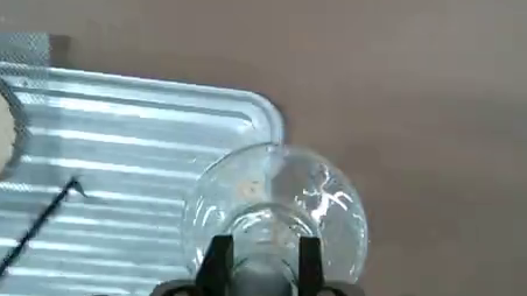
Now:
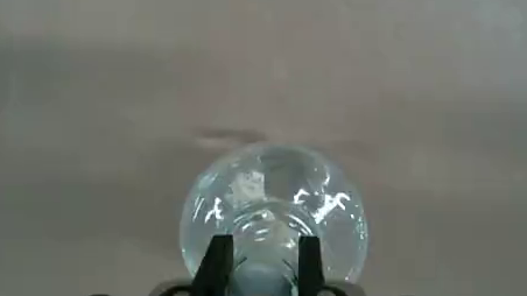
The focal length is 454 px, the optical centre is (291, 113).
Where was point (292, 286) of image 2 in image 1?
moved
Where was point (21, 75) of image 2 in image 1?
hidden
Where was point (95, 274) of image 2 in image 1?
out of view
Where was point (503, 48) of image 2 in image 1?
out of view
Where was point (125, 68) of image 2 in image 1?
[372, 265]
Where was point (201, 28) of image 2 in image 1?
[422, 237]
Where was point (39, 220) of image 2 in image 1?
out of view
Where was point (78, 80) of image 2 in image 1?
hidden
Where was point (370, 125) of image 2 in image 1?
out of view
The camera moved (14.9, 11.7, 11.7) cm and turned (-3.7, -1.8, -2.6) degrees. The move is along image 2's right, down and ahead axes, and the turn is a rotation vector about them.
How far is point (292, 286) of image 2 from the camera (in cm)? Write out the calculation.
In image 1: it moved, so can't triangulate
Depth ~ 13.2 cm
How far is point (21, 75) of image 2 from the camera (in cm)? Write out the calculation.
In image 1: hidden, so can't triangulate
Depth ~ 22.2 cm
